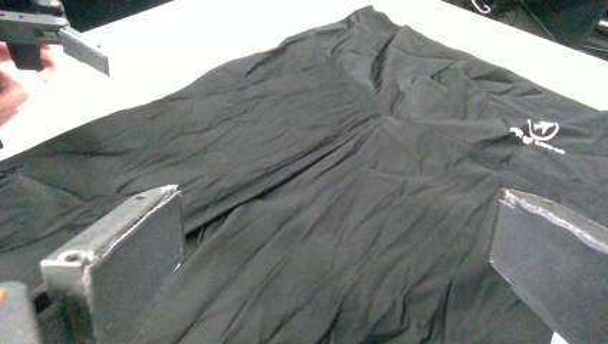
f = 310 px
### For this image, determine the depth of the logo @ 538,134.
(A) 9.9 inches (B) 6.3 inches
A

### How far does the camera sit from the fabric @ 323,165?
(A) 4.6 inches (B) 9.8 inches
B

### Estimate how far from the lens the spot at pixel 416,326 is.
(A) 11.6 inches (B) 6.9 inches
B

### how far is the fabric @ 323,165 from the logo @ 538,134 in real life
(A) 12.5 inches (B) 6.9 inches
B

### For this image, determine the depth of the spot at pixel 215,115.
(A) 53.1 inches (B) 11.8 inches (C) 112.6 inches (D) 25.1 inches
B

